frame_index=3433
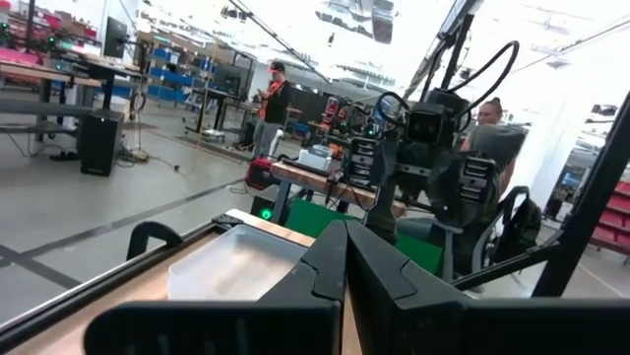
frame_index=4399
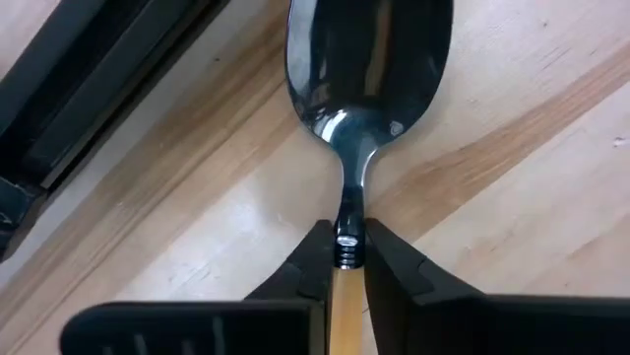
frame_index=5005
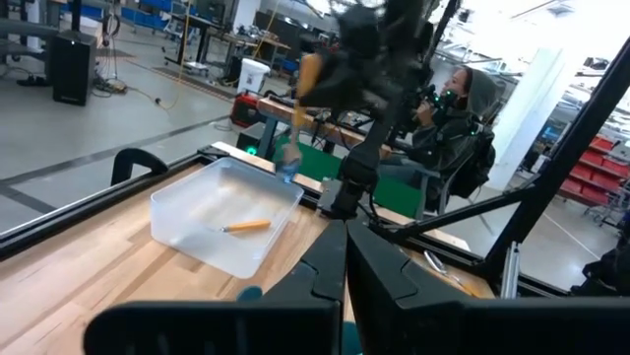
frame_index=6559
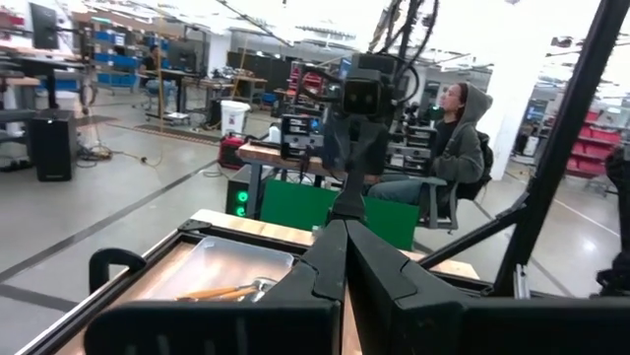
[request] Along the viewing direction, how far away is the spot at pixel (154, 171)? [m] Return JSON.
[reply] {"result_m": 3.55}
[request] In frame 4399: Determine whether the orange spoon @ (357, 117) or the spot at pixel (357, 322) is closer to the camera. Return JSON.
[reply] {"result": "orange spoon @ (357, 117)"}
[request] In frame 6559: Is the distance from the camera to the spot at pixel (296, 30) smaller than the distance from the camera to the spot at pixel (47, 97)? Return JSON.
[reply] {"result": false}
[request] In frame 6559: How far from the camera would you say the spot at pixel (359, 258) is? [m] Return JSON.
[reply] {"result_m": 0.08}
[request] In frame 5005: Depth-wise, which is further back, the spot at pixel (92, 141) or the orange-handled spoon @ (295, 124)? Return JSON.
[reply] {"result": "spot at pixel (92, 141)"}
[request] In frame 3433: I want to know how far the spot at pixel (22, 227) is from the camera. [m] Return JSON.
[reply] {"result_m": 2.00}
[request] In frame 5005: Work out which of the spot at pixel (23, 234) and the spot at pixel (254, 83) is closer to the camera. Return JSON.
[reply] {"result": "spot at pixel (23, 234)"}
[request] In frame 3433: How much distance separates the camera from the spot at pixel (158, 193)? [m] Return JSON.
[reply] {"result_m": 3.07}
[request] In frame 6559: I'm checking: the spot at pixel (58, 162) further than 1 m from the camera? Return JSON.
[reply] {"result": true}
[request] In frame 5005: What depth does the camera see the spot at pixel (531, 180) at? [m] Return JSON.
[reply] {"result_m": 0.65}
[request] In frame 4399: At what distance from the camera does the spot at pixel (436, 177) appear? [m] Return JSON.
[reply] {"result_m": 0.09}
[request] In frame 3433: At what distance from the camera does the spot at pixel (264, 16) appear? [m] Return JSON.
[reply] {"result_m": 5.19}
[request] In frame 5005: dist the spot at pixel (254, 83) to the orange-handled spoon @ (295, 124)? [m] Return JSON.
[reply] {"result_m": 4.42}
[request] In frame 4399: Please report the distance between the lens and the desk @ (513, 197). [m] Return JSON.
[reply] {"result_m": 0.09}
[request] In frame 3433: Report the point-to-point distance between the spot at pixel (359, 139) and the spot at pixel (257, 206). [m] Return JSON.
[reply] {"result_m": 2.00}
